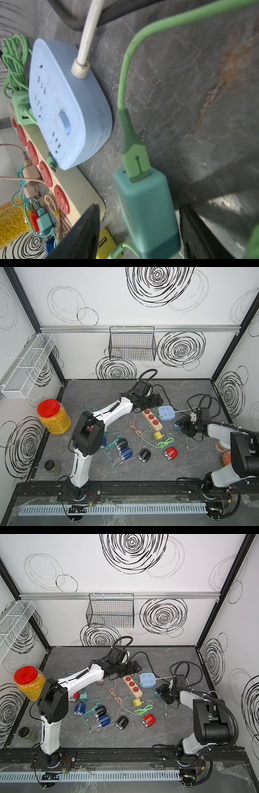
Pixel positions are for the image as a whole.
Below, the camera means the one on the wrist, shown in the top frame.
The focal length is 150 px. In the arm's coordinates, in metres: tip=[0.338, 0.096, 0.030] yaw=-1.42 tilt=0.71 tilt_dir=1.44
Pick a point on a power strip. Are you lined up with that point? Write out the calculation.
Power strip: pixel (75, 186)
Going straight down, the gripper lands at: (140, 211)
Gap right in the picture ≈ -0.108 m
Gap up in the picture ≈ -0.038 m, after correcting for the viewing angle (in raw pixels, the point is above the landing spot)
Picture right, in the arm's axes = (cos(yaw), sin(yaw)) = (cos(-1.42), sin(-1.42)) = (0.150, -0.989)
Picture up, in the arm's axes = (-sin(yaw), cos(yaw)) = (0.989, 0.150)
Move = gap right × picture right + gap up × picture up = -0.108 × (0.150, -0.989) + (-0.038) × (0.989, 0.150) = (-0.054, 0.101) m
New position = tip + move = (0.338, 0.096) + (-0.054, 0.101) = (0.284, 0.197) m
Length of the move = √((-0.054)² + 0.101²) = 0.115 m
Lined up (within 0.02 m)? 0.115 ≥ 0.02, so no
